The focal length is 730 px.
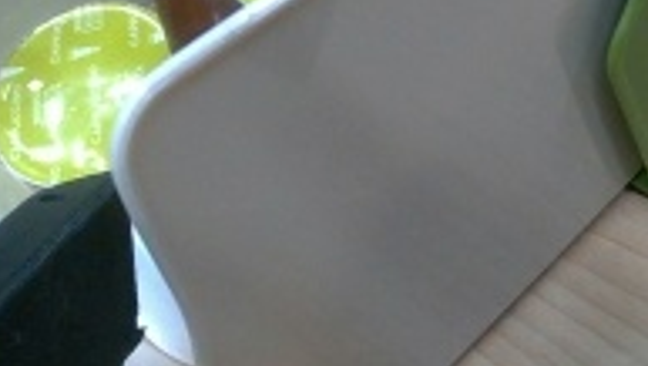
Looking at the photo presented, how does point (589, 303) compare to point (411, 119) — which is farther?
point (589, 303)

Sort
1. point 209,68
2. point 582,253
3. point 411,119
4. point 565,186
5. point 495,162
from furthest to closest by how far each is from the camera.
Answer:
point 582,253 > point 565,186 > point 495,162 > point 411,119 > point 209,68

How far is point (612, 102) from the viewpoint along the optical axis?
0.156 meters

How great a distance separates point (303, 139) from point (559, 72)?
0.199 feet

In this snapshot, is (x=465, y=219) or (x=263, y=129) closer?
(x=263, y=129)

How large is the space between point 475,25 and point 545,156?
0.047 m

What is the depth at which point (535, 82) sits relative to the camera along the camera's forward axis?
0.130m

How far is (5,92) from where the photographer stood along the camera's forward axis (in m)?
0.192

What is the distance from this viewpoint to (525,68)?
126 mm

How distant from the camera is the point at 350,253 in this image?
118 millimetres

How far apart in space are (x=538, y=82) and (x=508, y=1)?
2.4cm

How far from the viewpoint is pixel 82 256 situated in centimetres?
7.7

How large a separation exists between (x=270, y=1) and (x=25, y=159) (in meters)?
0.123

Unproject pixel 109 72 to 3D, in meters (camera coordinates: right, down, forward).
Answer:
(-0.055, -0.028, 0.188)

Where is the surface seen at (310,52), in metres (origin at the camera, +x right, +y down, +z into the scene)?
(-0.002, -0.016, 0.089)

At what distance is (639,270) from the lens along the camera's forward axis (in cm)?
17.6

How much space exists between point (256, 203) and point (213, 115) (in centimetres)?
1.7

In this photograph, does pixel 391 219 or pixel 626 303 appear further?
pixel 626 303

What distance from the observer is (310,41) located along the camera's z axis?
3.48 inches

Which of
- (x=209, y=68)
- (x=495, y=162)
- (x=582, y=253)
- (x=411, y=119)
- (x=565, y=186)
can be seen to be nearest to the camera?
(x=209, y=68)

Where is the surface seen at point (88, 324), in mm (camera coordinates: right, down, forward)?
(-25, 15, 78)

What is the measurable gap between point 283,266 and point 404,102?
1.19 inches

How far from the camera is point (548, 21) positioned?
123mm
